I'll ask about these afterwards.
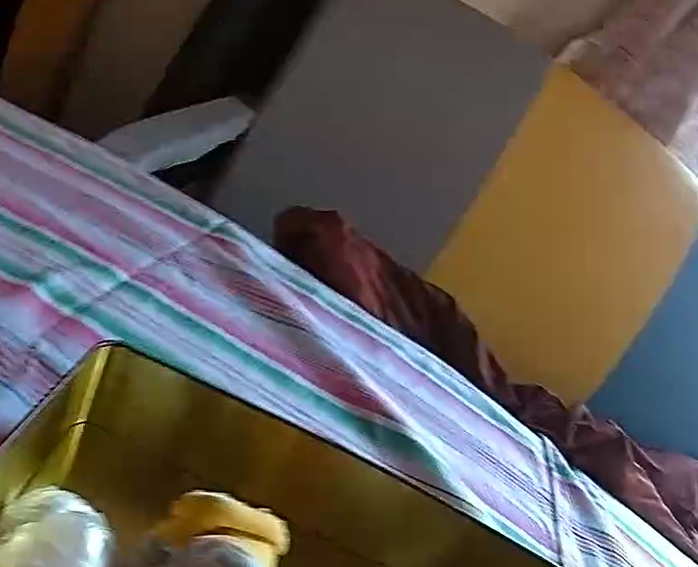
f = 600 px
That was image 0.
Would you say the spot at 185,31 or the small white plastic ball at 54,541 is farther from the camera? spot at 185,31
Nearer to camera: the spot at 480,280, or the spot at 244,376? spot at 244,376
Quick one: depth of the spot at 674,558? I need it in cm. 49.9
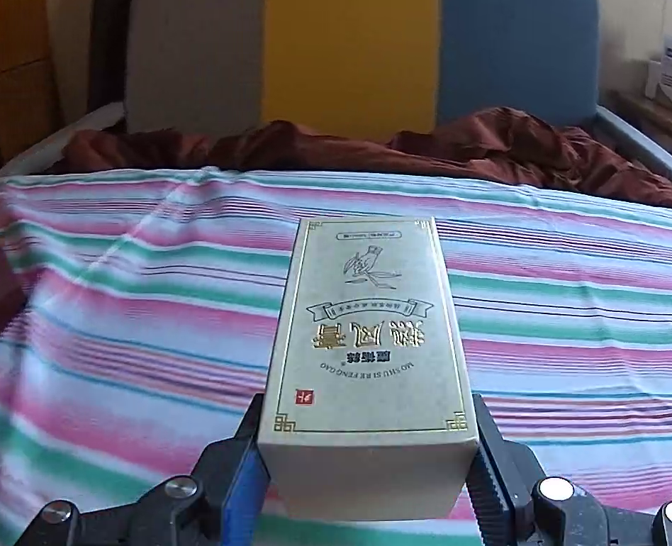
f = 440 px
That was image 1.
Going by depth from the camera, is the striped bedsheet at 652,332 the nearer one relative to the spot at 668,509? no
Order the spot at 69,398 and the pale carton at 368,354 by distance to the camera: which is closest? pale carton at 368,354
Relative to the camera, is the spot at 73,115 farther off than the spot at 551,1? yes
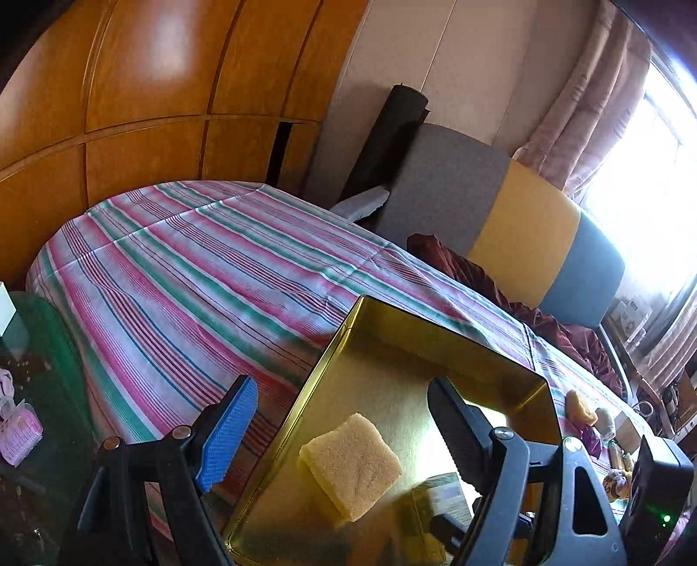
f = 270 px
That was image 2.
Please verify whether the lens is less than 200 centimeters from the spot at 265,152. yes
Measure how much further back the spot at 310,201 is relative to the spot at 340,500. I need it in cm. 124.2
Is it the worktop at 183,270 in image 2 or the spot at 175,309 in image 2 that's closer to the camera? spot at 175,309 in image 2
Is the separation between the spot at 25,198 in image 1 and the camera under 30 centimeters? no
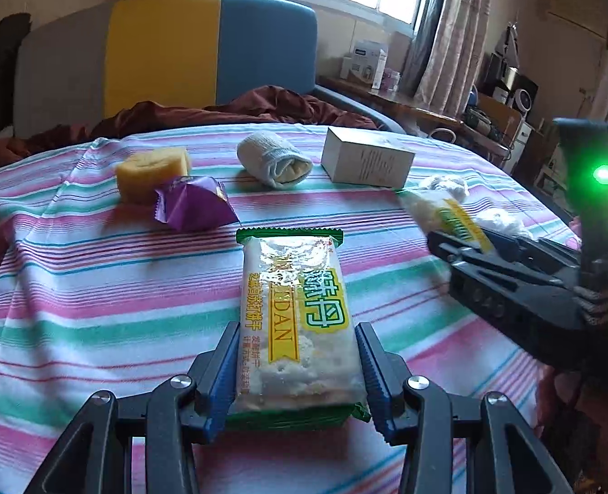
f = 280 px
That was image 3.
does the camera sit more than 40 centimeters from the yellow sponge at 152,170 no
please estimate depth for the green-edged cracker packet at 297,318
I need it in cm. 10.8
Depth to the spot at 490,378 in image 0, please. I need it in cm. 57.5
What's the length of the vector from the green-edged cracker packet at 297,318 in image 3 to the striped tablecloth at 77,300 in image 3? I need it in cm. 12.8
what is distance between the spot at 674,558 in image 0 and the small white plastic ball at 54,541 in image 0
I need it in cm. 57.8
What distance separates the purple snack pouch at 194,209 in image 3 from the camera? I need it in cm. 17.3
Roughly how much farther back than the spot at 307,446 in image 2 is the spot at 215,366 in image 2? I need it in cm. 6.6
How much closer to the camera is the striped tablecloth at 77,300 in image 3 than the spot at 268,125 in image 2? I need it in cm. 69.3
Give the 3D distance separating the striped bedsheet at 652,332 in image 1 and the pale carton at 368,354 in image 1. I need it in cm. 23.4
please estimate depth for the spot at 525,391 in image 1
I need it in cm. 19.8
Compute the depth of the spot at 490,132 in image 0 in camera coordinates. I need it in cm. 96.2
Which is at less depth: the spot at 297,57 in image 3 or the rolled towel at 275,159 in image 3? rolled towel at 275,159 in image 3
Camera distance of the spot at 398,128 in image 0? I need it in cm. 96.8
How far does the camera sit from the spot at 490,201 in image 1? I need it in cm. 37.5
